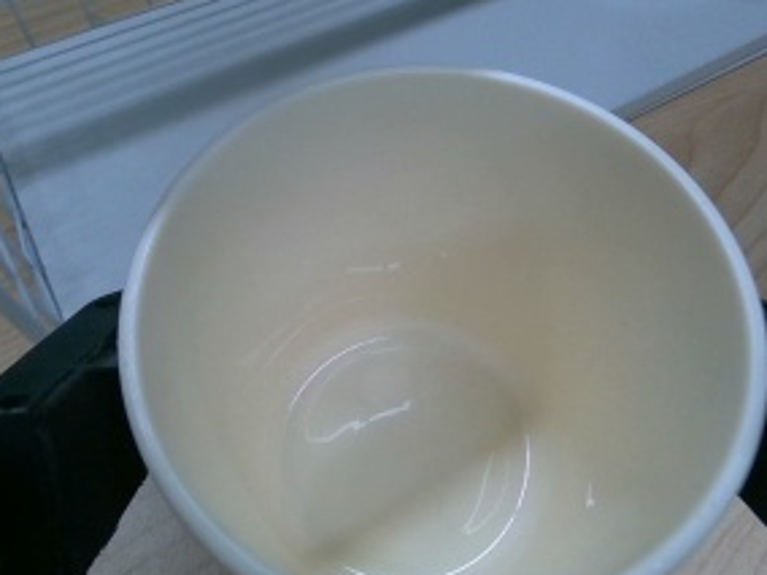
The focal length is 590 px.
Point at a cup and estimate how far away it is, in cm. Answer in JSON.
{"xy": [444, 338], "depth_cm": 12.3}
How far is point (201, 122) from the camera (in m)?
0.214
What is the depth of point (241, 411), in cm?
9.9
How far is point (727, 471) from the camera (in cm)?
6.3
